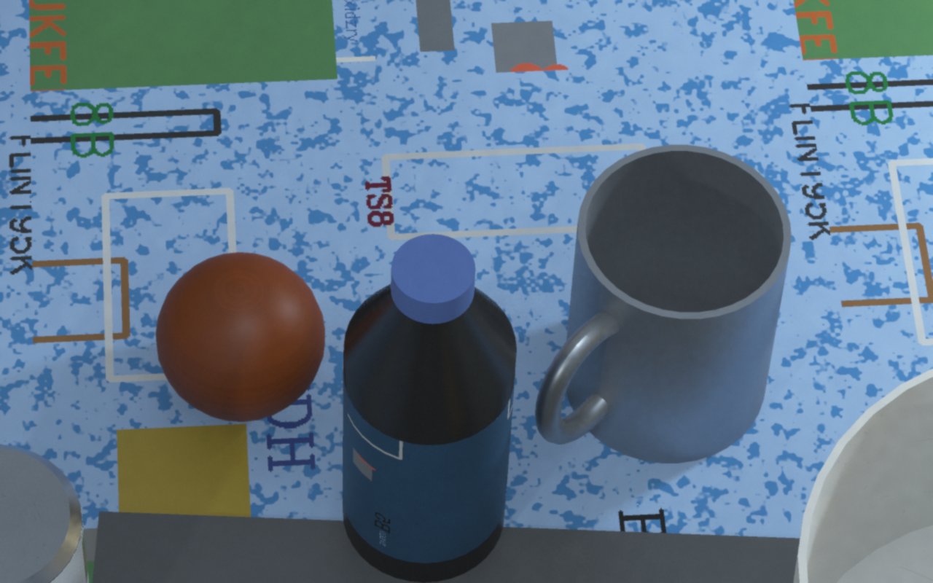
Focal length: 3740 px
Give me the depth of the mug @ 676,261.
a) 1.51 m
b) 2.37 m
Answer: a) 1.51 m
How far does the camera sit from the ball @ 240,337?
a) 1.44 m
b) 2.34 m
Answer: a) 1.44 m
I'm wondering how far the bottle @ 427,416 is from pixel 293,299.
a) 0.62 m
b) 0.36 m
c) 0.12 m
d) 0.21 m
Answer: c) 0.12 m
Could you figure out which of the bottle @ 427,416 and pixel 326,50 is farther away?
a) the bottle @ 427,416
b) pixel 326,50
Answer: b) pixel 326,50
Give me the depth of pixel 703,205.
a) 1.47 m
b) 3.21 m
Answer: a) 1.47 m
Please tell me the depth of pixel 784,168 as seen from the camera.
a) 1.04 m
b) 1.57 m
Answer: b) 1.57 m
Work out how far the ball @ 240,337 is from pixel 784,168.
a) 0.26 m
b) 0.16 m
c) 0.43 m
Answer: a) 0.26 m
